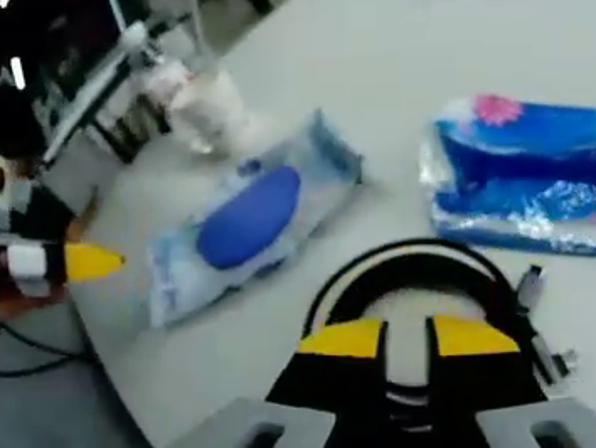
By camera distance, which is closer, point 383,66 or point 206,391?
point 206,391

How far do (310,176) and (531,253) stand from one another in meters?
0.169

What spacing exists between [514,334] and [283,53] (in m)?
0.505

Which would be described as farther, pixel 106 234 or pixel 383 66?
pixel 106 234

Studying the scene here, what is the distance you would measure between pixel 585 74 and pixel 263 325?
0.290 metres

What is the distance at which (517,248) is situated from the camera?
15.8 cm

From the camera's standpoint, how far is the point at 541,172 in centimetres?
15.7

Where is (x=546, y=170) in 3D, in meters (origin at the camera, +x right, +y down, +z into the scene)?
(0.130, -0.024, 0.154)

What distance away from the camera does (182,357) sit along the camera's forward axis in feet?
0.837

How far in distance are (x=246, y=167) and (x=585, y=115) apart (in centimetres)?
28.3

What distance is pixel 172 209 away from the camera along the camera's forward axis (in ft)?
1.299

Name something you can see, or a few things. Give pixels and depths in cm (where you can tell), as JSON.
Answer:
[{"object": "cable", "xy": [413, 268]}, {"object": "tissue pack", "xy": [548, 176], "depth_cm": 15.5}, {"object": "wipe pack", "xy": [253, 218], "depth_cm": 28.2}]

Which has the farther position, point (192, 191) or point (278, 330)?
point (192, 191)

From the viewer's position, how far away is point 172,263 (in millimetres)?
304

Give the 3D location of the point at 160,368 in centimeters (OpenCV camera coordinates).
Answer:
(-11.8, 12.0, 26.3)

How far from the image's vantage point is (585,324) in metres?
0.118

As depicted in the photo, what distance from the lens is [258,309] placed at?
9.43 inches

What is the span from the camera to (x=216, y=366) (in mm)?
233
